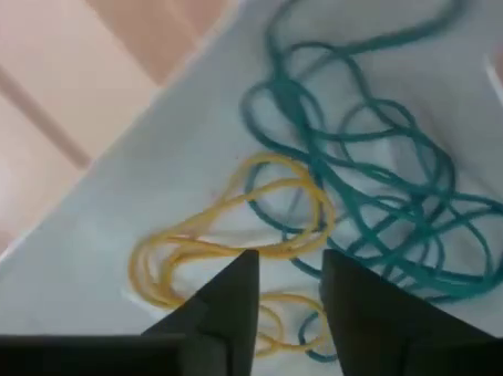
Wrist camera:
Operator: Would the gripper have to move left or right to meet the bin located at [102, 205]?
Robot: I'd say left.
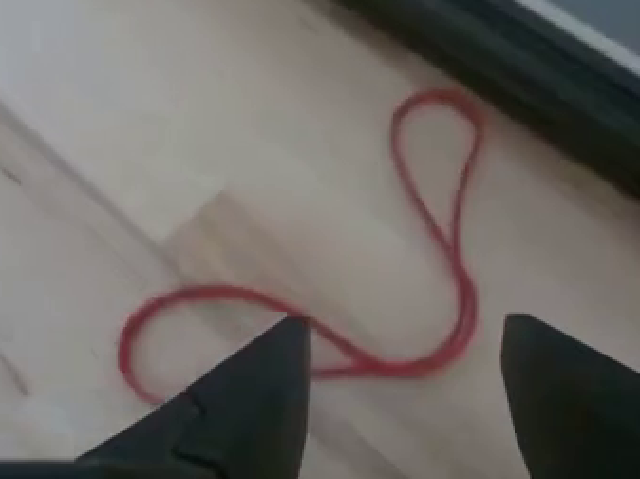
Operator: Would the gripper have to move left or right to meet the black frame rail located at [633, 95]?
Robot: I'd say right.
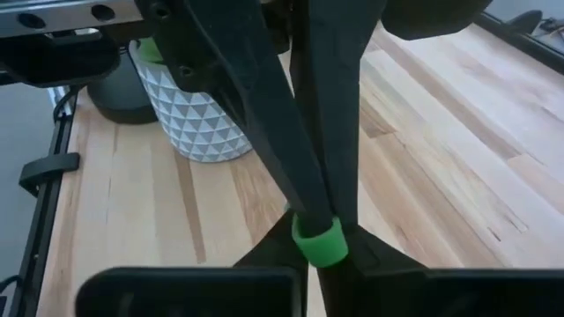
Operator: Would the gripper have to move left or right to meet the black rail located at [40, 224]?
Robot: I'd say left.
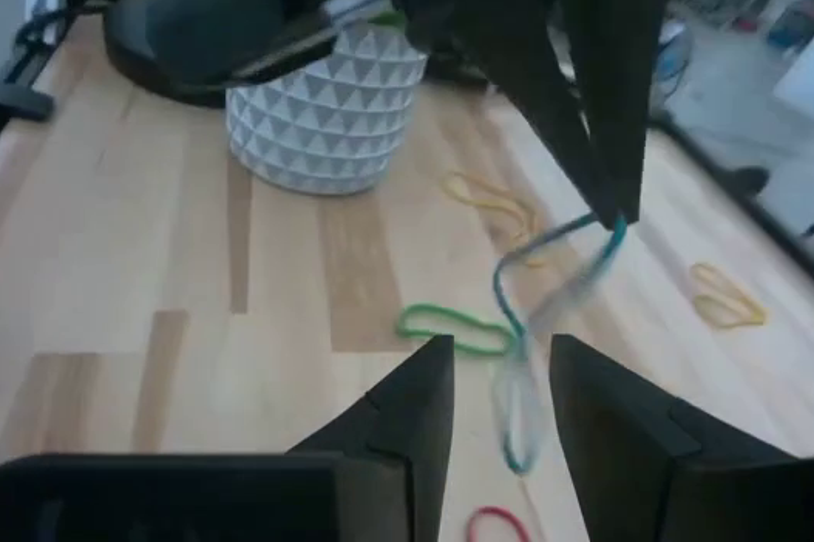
Operator: Would the gripper have to move left or right to meet the patterned white pot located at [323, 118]?
Robot: I'd say left.
